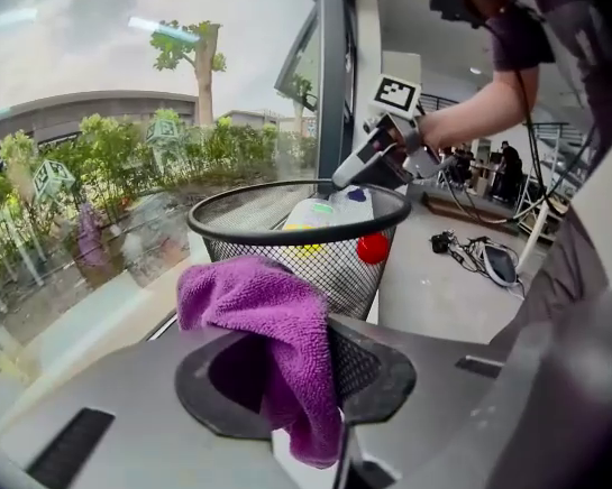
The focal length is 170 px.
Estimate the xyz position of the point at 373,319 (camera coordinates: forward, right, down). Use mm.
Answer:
(350, 149, 164)

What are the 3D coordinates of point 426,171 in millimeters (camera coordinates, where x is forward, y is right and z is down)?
(223, 189, -111)

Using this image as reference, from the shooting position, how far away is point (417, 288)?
3.009 feet

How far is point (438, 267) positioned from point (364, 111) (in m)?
1.482

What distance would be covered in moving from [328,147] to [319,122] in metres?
0.142

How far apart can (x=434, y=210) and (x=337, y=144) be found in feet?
6.722

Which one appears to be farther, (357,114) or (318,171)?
(357,114)

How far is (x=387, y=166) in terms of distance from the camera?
0.814 ft

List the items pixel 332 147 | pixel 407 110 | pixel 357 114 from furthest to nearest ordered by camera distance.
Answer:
1. pixel 357 114
2. pixel 332 147
3. pixel 407 110

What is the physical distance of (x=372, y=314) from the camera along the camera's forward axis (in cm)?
36.0

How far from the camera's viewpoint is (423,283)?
961 millimetres

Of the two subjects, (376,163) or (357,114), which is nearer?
(376,163)

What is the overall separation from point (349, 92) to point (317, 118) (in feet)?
2.984

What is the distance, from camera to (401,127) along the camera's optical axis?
20.0 centimetres

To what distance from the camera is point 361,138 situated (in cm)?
144.1

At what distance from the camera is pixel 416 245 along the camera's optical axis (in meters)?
1.310

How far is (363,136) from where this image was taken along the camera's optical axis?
142.1 centimetres

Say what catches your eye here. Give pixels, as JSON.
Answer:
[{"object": "bin", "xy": [263, 243]}, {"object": "cloth", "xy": [263, 317]}]
